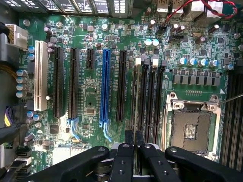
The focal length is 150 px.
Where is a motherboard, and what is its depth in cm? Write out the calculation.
Position in the image: (88, 102)
Opposite edges: (21, 93), (227, 80)
Apparent size = sqrt((227 - 21)^2 + (93 - 80)^2) = 206 px
True size ≈ 26.6 cm
Distance from the camera = focal length * true size / apparent size = 150 * 26.6 / 206 = 19.4 cm
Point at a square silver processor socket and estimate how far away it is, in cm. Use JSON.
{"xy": [189, 131], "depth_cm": 19.9}
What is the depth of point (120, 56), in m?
0.187
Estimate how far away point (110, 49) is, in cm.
19.1
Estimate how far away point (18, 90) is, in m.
0.195
